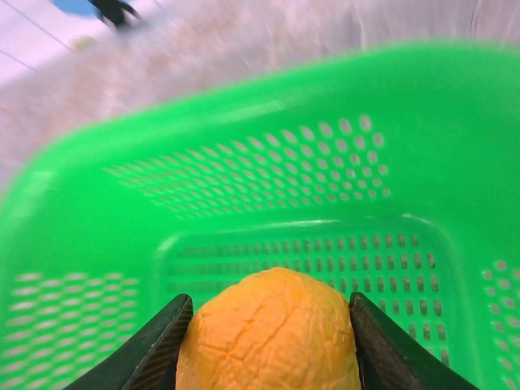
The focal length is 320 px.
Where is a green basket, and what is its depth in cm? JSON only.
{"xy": [363, 172], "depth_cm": 14.5}
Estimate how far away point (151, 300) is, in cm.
21.9
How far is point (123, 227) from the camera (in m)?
0.195
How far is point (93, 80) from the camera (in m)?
0.316
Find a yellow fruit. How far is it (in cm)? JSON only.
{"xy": [277, 331], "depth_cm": 7.4}
